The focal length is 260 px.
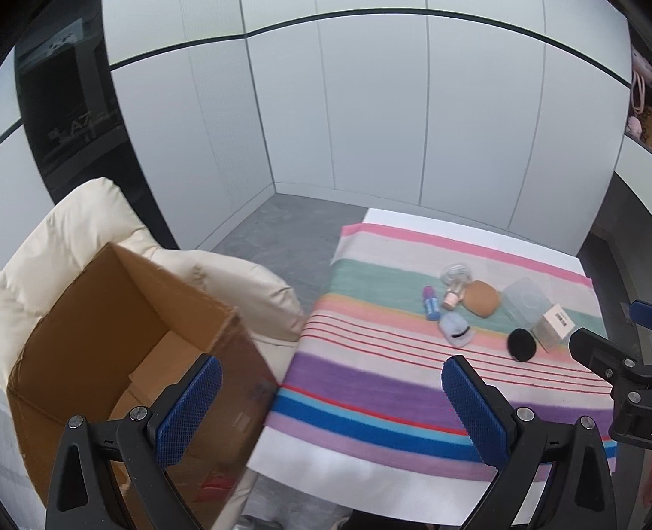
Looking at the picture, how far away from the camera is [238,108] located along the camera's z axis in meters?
1.131

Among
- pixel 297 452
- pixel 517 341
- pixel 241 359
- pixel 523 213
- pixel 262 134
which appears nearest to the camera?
pixel 241 359

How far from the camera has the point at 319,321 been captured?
0.373 meters

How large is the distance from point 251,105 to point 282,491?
5.432 feet

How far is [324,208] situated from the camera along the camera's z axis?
1.441 metres

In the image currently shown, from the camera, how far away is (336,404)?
28.4 centimetres

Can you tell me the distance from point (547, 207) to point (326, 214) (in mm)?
1126

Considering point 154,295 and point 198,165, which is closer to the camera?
point 154,295

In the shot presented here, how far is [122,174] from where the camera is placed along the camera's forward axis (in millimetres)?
728

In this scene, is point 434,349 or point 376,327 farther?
point 376,327

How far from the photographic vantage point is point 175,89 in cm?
78.0

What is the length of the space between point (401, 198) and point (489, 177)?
1.486ft

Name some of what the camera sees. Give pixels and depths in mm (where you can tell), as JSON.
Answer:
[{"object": "open cardboard box", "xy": [118, 335], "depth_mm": 317}, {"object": "cream chair", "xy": [75, 232]}]

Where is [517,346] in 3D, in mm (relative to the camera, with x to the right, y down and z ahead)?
(275, 113, 293)

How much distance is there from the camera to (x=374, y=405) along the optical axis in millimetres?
278

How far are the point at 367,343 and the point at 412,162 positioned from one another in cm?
100.8

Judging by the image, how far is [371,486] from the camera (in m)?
0.207

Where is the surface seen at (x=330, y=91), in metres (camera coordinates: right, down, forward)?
(0.016, -0.803, 1.028)
